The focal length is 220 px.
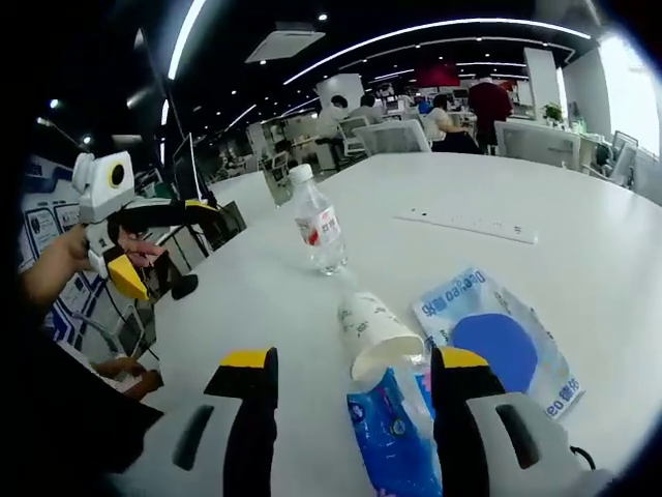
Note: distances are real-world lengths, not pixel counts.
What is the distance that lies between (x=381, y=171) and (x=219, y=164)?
5336mm

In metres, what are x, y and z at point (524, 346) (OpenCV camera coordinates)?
(0.179, 0.095, 0.154)

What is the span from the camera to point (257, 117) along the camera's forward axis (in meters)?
4.655

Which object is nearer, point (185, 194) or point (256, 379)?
point (256, 379)

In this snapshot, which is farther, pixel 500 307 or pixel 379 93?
pixel 379 93

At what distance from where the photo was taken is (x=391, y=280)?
0.332m

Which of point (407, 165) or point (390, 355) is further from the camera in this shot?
point (407, 165)

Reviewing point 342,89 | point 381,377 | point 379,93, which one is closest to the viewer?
point 381,377

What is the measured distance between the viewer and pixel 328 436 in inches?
6.51

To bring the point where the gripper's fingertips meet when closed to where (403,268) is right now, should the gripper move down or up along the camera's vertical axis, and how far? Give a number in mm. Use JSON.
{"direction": "up", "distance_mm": 31}

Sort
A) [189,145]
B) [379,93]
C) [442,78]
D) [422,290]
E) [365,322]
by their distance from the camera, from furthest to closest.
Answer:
[379,93]
[442,78]
[189,145]
[422,290]
[365,322]

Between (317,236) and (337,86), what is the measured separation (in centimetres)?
494.6

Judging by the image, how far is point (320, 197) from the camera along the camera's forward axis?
0.308 m

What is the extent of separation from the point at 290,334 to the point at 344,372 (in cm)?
10.4

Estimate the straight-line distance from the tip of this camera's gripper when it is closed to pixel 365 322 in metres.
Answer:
0.069

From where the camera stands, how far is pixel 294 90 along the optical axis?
4373 mm

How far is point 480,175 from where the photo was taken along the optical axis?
1.916 feet

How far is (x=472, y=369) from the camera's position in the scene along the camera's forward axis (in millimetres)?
70

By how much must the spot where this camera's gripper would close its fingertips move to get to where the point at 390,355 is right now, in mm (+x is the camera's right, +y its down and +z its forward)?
(25, 33, 46)

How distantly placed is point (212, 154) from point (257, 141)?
4.040 ft

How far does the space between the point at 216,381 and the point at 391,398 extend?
0.450ft

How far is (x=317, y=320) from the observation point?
0.303 metres

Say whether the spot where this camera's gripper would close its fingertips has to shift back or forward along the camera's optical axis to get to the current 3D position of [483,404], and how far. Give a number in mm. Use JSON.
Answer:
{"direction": "back", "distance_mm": 79}

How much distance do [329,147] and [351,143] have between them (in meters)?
0.781

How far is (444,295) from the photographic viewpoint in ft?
0.788

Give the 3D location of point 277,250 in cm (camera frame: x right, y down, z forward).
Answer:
(-16.9, -0.8, 50.3)

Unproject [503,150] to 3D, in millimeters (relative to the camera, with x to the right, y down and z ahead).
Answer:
(741, -493, 774)
